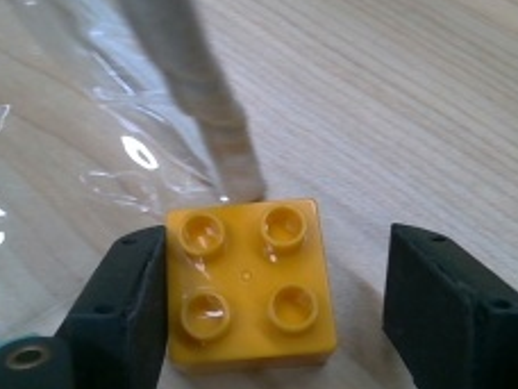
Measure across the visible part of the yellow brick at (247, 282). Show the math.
Actual size ≈ 2.8 cm
Edges: (242, 206), (253, 364)
Size in pixels = √((253 − 242)² + (364 − 206)²) = 158 px
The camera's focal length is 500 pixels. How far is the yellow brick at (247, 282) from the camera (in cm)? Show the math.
Distance from the camera = focal length × actual size / size in pixels = 500 × 2.8 / 158 = 8.9 cm
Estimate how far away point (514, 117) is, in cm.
12.8
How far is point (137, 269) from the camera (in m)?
0.076
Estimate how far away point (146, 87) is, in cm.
13.8
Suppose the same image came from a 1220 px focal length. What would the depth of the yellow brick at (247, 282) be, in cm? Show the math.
Distance from the camera = focal length × actual size / size in pixels = 1220 × 2.8 / 158 = 21.6 cm
